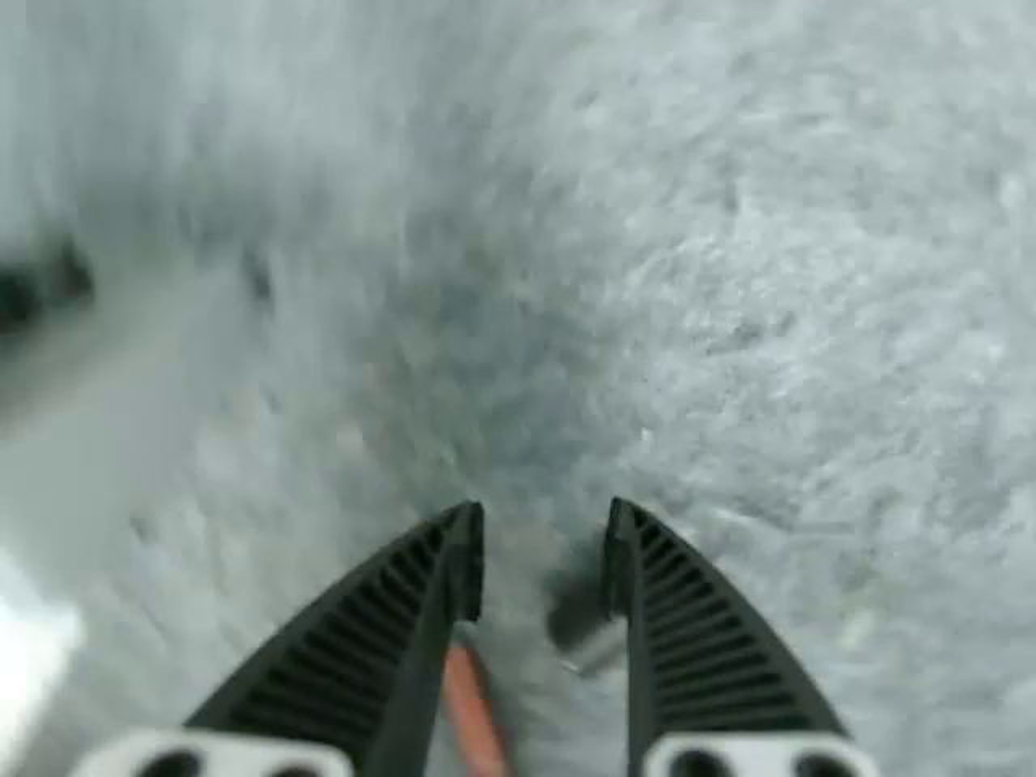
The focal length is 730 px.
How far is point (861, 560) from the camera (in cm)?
16.0
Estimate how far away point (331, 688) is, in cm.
8.1
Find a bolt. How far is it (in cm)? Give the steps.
Pixel: (580, 622)
Edge pixels: (569, 566), (598, 672)
Apparent span = √((598 - 569)² + (672 - 566)²) = 110 px
Real span ≈ 2.5 cm
Depth = focal length · real span / apparent span = 730 · 2.5 / 110 = 16.6 cm
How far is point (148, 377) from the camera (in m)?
0.212
